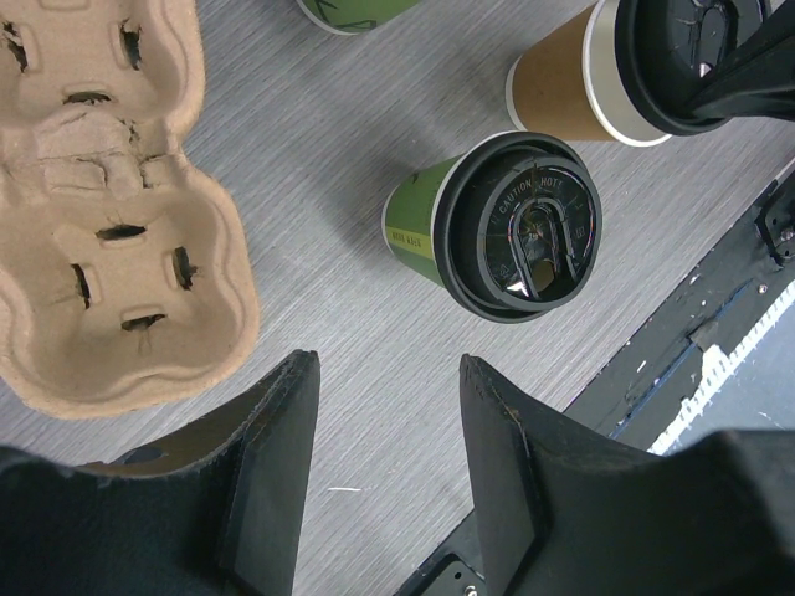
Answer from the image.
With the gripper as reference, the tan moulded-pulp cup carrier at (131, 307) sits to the left.
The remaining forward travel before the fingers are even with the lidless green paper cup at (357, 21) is 193mm.
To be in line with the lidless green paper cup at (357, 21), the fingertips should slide 17mm to the left.
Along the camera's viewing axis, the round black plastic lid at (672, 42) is 217mm out.
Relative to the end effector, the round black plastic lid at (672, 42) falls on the right.
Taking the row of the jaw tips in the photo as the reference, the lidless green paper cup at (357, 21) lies above it.
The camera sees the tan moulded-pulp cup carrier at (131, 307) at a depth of 242mm.
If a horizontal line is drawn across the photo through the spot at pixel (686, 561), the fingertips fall above it.
